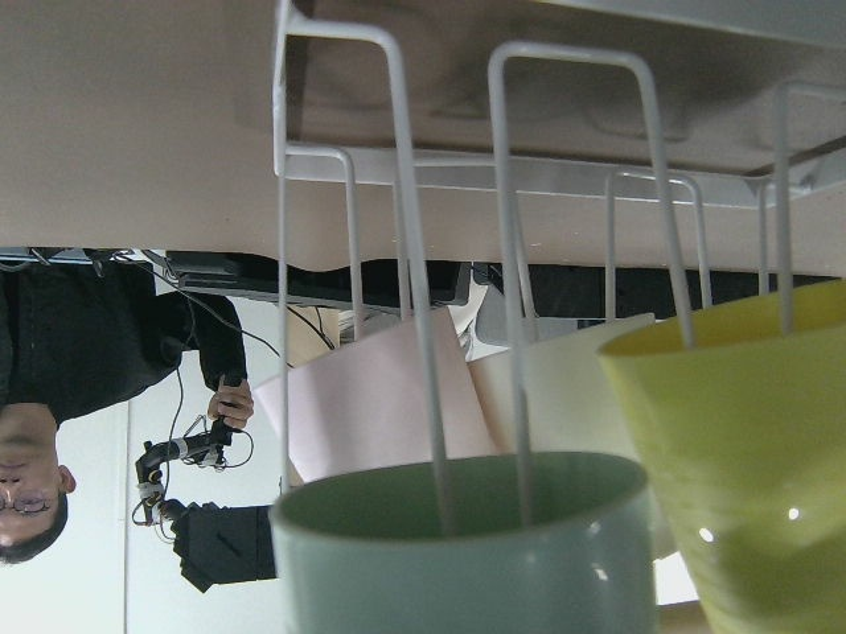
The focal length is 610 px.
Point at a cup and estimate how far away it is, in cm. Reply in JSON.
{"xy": [368, 564], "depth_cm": 10.4}
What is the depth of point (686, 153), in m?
0.27
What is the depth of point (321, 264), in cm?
48.9
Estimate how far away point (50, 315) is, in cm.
123.6
